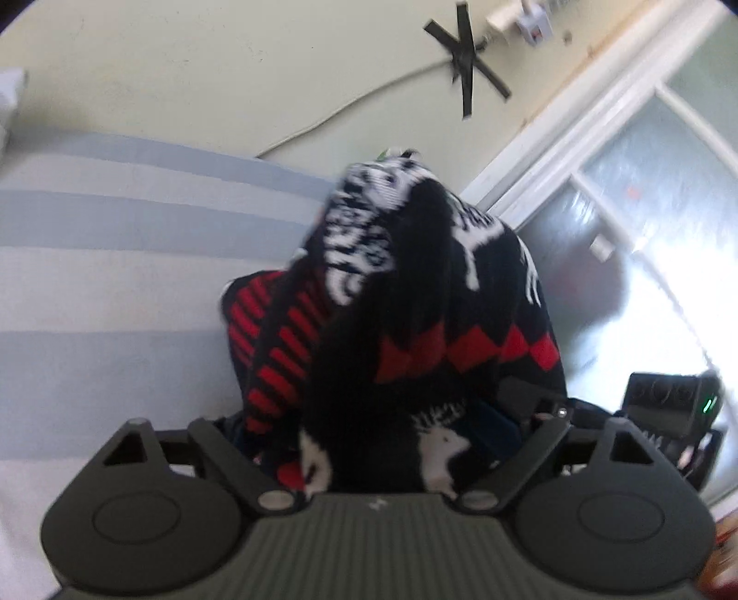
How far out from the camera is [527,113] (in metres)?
0.513

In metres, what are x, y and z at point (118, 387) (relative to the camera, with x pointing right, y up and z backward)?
(-0.115, -0.032, -0.119)

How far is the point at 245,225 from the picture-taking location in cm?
24.8

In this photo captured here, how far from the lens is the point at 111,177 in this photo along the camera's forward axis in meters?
0.183

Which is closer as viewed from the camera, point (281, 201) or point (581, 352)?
point (281, 201)

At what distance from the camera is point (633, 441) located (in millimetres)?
71

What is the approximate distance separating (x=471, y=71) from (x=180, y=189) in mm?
399

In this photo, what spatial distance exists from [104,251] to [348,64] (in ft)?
1.022

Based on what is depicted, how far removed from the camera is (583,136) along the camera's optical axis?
1.614 feet

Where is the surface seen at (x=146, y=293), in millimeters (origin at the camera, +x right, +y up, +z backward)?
(-125, 13, -157)

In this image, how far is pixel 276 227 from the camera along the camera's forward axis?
10.72 inches

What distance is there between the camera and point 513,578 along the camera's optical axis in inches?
1.48

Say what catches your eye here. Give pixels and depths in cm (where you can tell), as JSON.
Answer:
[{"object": "bed", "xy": [116, 259], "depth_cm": 15.4}, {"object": "dark knitted garment", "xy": [415, 296]}, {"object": "frosted window", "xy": [646, 194]}]

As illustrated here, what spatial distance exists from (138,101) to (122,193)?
0.126m

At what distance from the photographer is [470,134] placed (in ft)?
1.637

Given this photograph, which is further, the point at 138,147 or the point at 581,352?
the point at 581,352

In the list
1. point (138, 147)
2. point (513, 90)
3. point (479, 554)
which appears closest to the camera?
point (479, 554)

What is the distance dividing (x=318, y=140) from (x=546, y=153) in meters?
0.441
